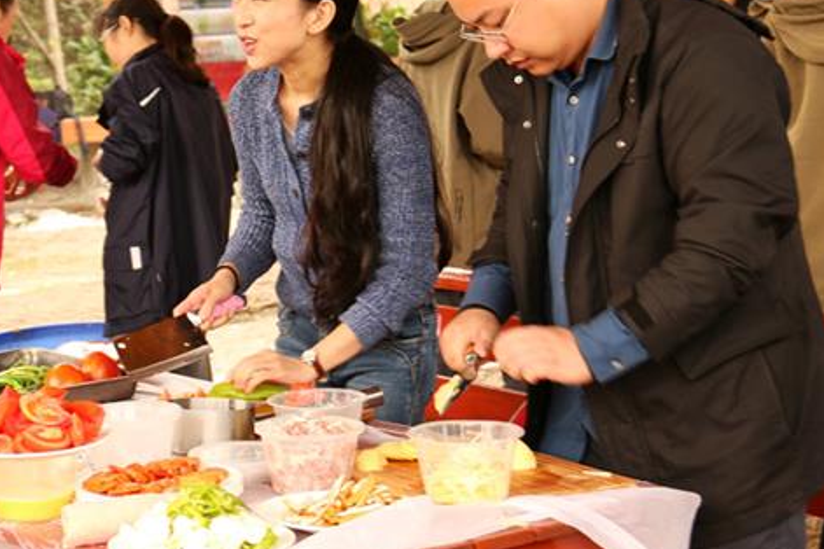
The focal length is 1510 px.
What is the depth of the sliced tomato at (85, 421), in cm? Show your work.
Opposite edges: (85, 401), (85, 442)
Real size ≈ 6.5 cm
Size in the image = 442 − 401 = 41 px
Depth = focal length × real size ÷ size in the image = 1510 × 6.5 ÷ 41 = 239.4 cm
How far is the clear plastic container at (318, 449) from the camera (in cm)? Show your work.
Opposite edges: (258, 430), (363, 430)
Real size ≈ 16.2 cm
Size in the image = 363 − 258 = 105 px
Depth = focal length × real size ÷ size in the image = 1510 × 16.2 ÷ 105 = 233.0 cm
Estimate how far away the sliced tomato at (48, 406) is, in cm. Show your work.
Opposite edges: (20, 412), (68, 412)
Real size ≈ 7.4 cm
Size in the image = 68 − 20 = 48 px
Depth = focal length × real size ÷ size in the image = 1510 × 7.4 ÷ 48 = 232.8 cm
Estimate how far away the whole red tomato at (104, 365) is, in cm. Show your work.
Opposite edges: (81, 365), (119, 365)
Real size ≈ 7.4 cm
Size in the image = 119 − 81 = 38 px
Depth = focal length × real size ÷ size in the image = 1510 × 7.4 ÷ 38 = 294.1 cm
